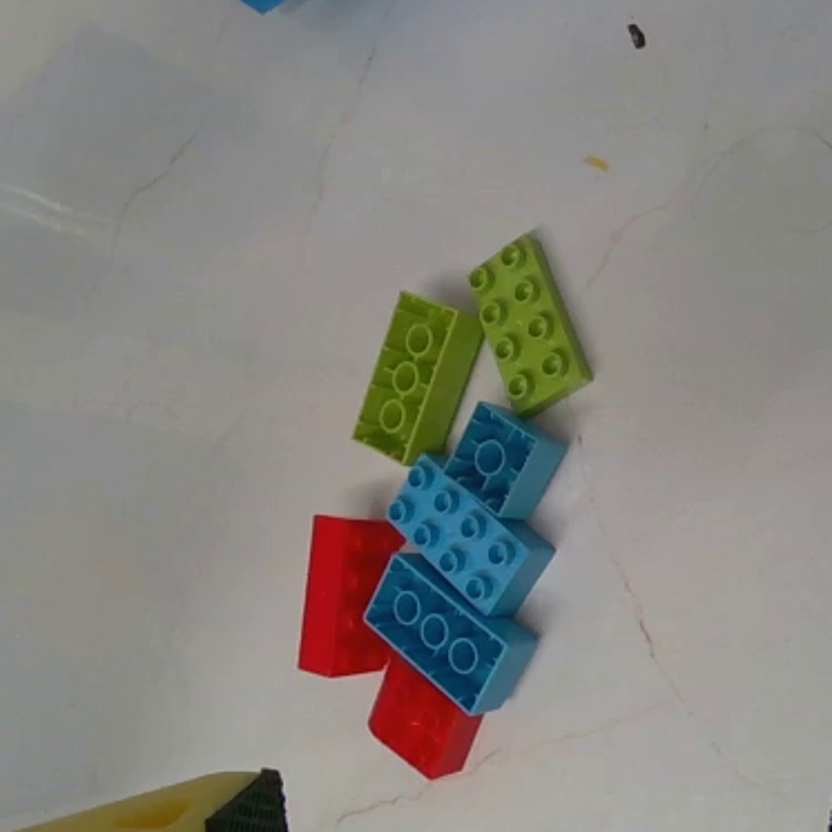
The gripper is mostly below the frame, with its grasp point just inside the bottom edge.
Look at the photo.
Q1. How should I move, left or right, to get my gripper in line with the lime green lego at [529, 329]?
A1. left

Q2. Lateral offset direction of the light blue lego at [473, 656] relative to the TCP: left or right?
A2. left

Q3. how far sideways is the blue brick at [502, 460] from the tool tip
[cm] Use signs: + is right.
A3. -2

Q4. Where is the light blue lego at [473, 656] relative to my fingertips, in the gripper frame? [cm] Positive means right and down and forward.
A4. [-3, 13, 20]

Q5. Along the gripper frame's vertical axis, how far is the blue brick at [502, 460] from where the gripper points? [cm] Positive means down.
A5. 6

